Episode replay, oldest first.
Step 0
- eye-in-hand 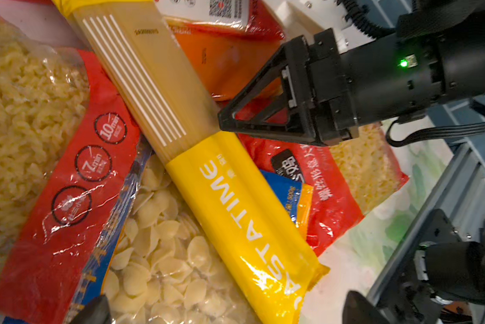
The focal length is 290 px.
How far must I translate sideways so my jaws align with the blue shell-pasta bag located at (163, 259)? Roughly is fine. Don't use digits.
forty-three millimetres left

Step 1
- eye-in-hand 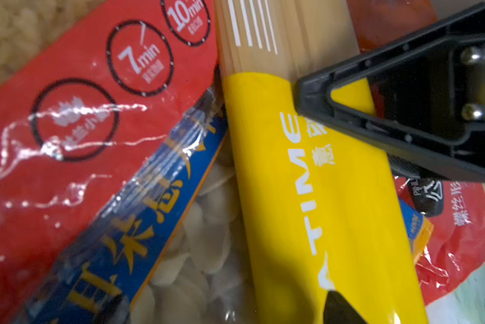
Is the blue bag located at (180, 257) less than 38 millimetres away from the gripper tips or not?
yes

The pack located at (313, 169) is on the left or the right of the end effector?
right

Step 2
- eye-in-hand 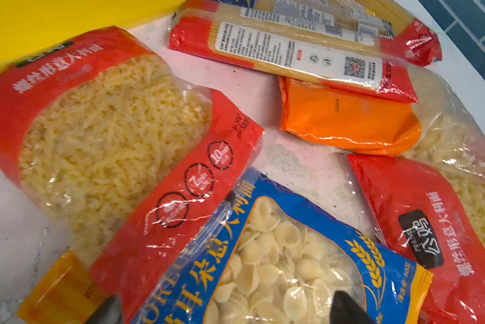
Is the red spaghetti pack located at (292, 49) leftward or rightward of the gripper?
right

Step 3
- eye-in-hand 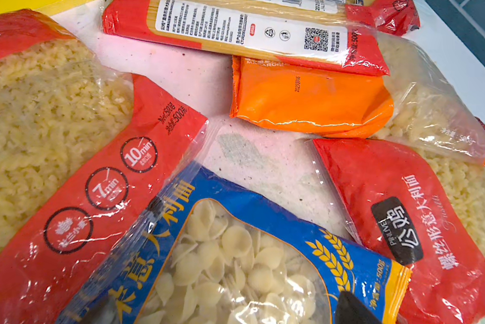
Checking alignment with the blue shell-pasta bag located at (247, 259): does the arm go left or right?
right

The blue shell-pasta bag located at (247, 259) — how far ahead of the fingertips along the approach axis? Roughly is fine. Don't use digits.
eighty-one millimetres

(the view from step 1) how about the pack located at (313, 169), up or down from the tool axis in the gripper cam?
up

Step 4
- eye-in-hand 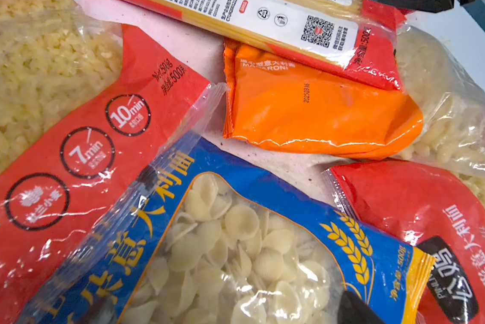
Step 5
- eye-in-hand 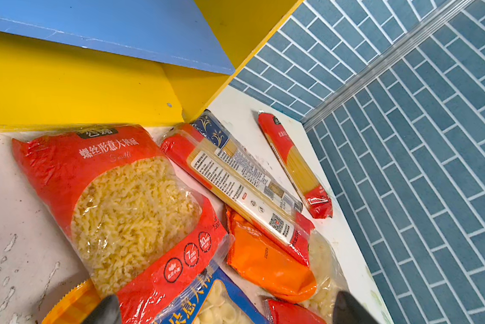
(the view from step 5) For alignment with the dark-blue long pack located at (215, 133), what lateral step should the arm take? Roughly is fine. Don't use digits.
eleven millimetres left

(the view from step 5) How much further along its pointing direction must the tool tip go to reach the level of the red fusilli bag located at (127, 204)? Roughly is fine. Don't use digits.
one hundred eighty-two millimetres

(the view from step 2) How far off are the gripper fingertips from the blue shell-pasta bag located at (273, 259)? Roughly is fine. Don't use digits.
one hundred forty millimetres

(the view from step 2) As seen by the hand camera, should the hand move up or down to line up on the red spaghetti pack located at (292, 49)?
up

